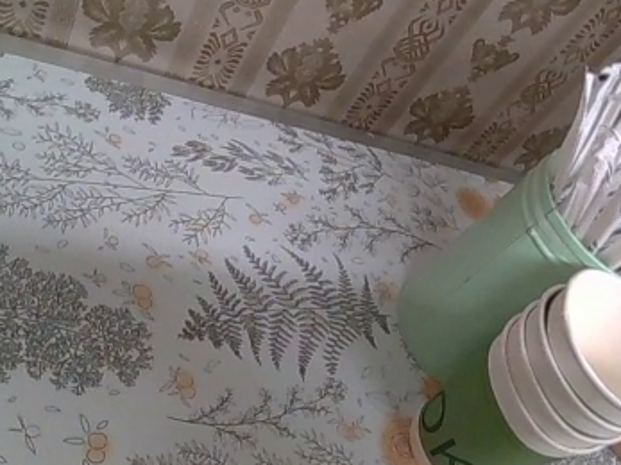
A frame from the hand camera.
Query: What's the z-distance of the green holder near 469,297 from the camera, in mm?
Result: Approximately 445 mm
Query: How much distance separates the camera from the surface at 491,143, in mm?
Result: Approximately 696 mm
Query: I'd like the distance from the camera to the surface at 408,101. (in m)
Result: Approximately 0.631 m
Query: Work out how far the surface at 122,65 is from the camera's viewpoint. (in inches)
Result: Approximately 21.6 in
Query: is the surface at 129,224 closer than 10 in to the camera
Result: Nope
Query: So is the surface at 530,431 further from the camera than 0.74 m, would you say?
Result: Nope
